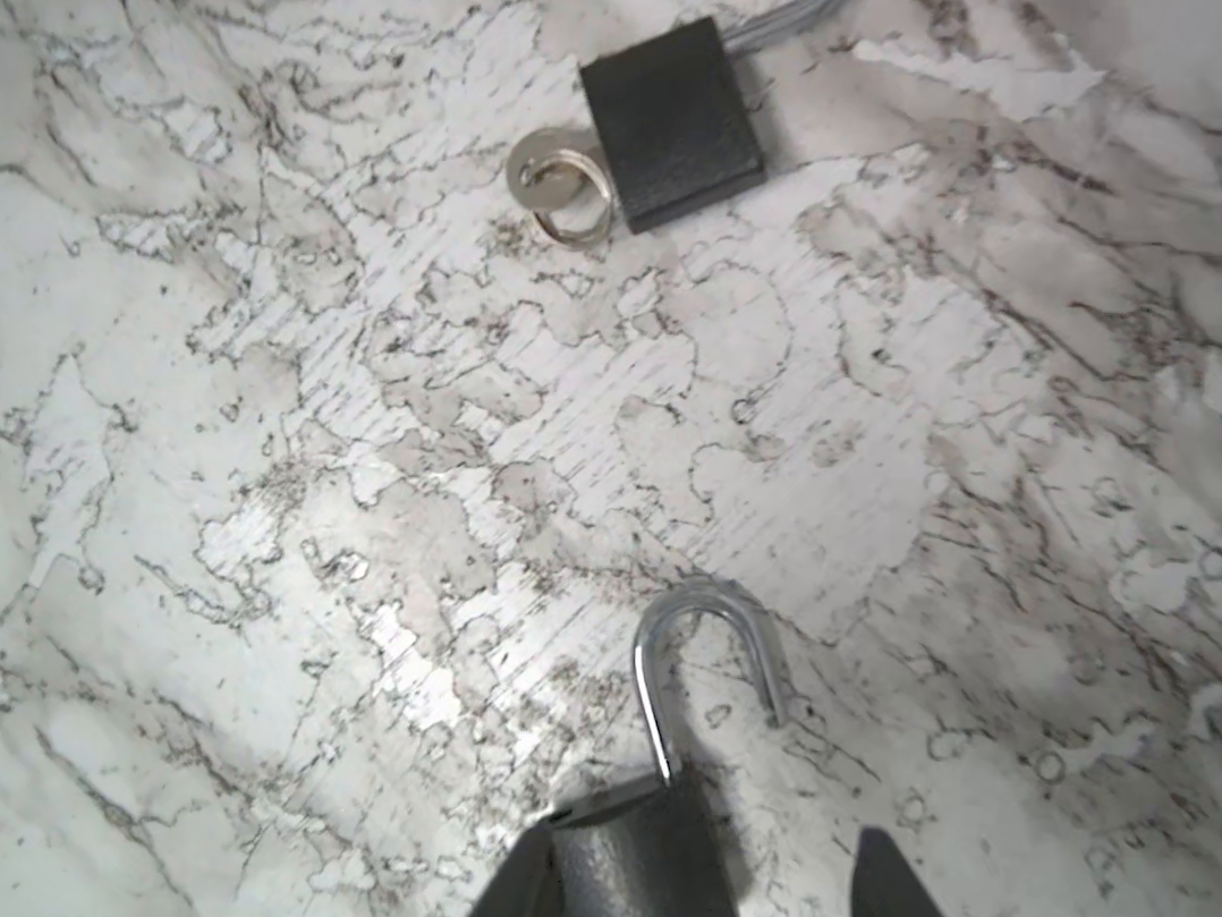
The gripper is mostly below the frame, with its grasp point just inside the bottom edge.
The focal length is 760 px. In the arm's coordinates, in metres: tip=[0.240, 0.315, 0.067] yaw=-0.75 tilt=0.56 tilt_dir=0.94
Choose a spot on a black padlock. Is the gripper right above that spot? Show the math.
Black padlock: at (645, 896)
Where the gripper would land: (723, 745)
Gap right in the picture: about -0.013 m
Gap up in the picture: about -0.021 m
Picture right, in the arm's axes = (cos(yaw), sin(yaw)) = (cos(-0.75), sin(-0.75)) = (0.732, -0.682)
Picture up, in the arm's axes = (-sin(yaw), cos(yaw)) = (0.682, 0.732)
Move = gap right * picture right + gap up * picture up = -0.013 * (0.732, -0.682) + (-0.021) * (0.682, 0.732) = (-0.024, -0.007) m
New position = tip + move = (0.240, 0.315) + (-0.024, -0.007) = (0.216, 0.308) m
Distance to move = sqrt((-0.024)^2 + (-0.007)^2) = 0.025 m
Lined up (within 0.02 m)? 0.025 >= 0.02, so no
